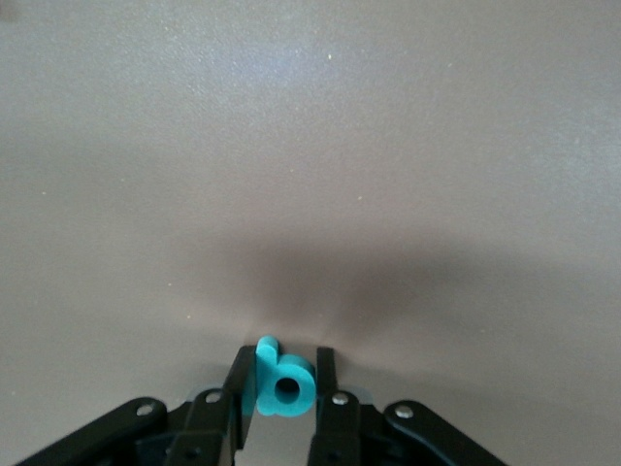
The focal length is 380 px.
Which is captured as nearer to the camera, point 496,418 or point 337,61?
point 337,61

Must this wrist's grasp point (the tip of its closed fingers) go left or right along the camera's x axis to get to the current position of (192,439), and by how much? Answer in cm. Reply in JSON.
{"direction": "left", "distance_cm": 1.9}

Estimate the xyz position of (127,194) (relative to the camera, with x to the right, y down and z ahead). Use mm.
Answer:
(-74, -16, 149)

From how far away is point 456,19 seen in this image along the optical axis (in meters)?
0.133

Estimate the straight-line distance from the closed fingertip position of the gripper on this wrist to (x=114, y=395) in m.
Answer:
0.078

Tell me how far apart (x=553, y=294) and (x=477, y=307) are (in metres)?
0.030

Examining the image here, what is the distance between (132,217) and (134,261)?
1.8 centimetres

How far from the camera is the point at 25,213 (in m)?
0.151

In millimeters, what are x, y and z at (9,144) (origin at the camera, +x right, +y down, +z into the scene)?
(-120, -36, 147)

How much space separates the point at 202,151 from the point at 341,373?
10.7cm

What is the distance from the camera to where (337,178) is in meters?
0.145

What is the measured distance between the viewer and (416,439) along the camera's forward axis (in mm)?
98

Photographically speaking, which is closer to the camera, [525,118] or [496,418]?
[525,118]

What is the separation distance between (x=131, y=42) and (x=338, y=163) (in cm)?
8.9

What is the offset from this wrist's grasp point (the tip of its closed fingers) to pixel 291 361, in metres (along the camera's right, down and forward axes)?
(0.002, -0.008, -0.012)

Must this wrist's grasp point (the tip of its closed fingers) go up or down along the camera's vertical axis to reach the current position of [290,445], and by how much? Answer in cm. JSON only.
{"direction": "down", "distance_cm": 3.4}

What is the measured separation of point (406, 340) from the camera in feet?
0.511

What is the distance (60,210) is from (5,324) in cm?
5.8

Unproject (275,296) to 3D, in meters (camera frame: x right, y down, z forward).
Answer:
(-0.016, 0.025, 0.154)

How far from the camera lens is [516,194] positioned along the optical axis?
0.144m

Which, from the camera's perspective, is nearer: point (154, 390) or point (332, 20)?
point (332, 20)

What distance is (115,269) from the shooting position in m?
0.155

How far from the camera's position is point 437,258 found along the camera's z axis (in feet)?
0.490

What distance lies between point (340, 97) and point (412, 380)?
119mm

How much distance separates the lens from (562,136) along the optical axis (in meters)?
0.139
